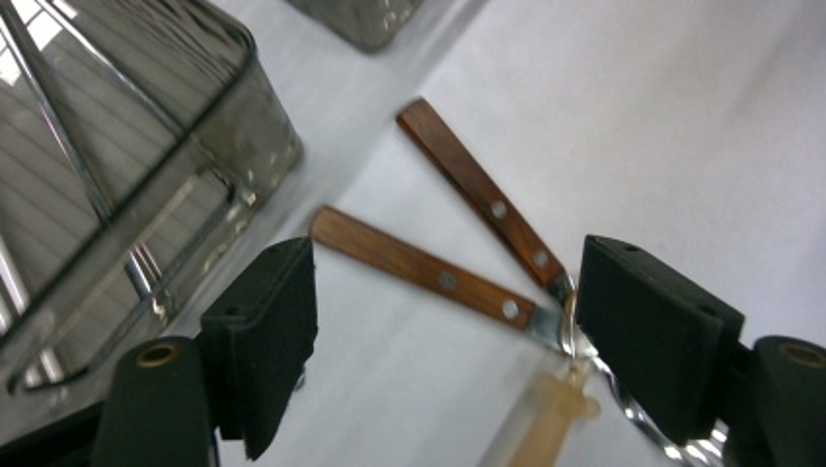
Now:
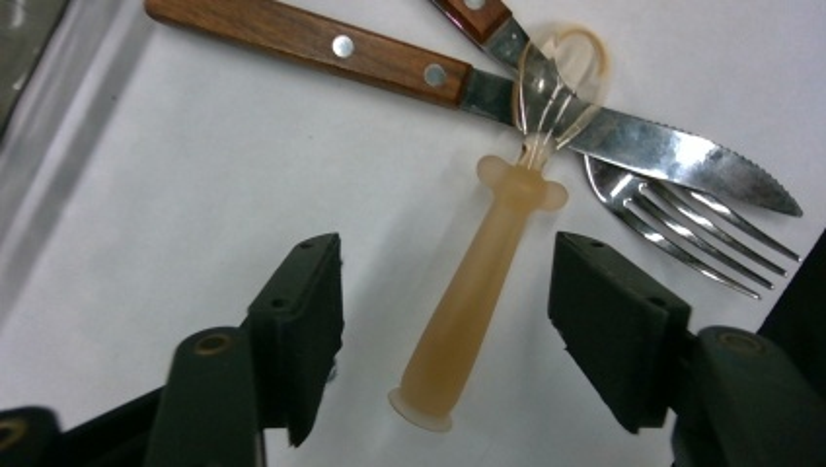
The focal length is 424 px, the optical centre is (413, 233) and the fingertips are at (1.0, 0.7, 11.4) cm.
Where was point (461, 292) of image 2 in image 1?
out of view
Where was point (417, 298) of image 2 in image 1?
out of view
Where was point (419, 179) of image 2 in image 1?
[488, 377]
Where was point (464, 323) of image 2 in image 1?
out of view
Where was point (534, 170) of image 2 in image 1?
[578, 389]
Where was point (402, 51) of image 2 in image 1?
[488, 289]
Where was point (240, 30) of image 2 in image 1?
[375, 258]
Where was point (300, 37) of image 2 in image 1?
[418, 270]
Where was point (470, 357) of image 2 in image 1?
out of view
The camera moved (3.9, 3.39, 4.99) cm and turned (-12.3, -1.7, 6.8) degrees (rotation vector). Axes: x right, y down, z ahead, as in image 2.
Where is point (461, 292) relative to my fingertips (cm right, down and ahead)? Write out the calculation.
In image 1: out of view, so can't triangulate
Estimated depth ~ 12.3 cm
Right of the camera = (x - centre x) * depth / focal length = (461 - 413) * 12.3 / 424 = 1.4 cm
Down from the camera = (y - centre y) * depth / focal length = (292 - 233) * 12.3 / 424 = 1.7 cm
From the fingertips = (right, down, depth) - fingertips = (1.4, 1.7, 12.3) - (1.0, 0.7, 11.4) = (0.4, 1.0, 0.9) cm
If I closed now, would that point be between the fingertips? maybe
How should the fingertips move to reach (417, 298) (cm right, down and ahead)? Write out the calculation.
In image 1: out of view, so can't triangulate
Estimated depth ~ 13.3 cm
Right of the camera = (x - centre x) * depth / focal length = (417 - 413) * 13.3 / 424 = 0.1 cm
Down from the camera = (y - centre y) * depth / focal length = (298 - 233) * 13.3 / 424 = 2.0 cm
From the fingertips = (right, down, depth) - fingertips = (0.1, 2.0, 13.3) - (1.0, 0.7, 11.4) = (-0.9, 1.3, 1.9) cm
If I closed now, would that point be between the fingertips? no
